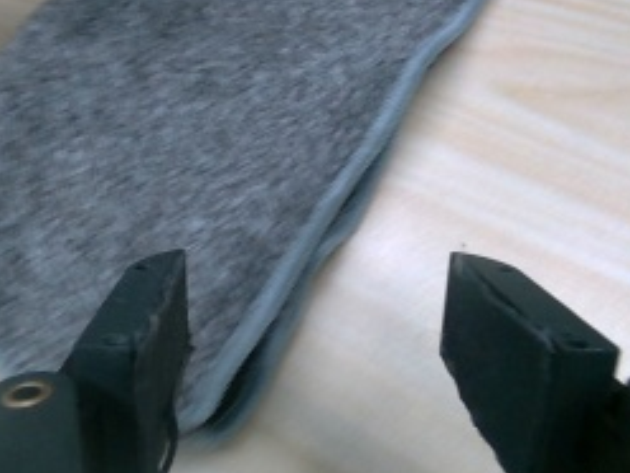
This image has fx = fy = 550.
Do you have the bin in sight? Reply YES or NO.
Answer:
NO
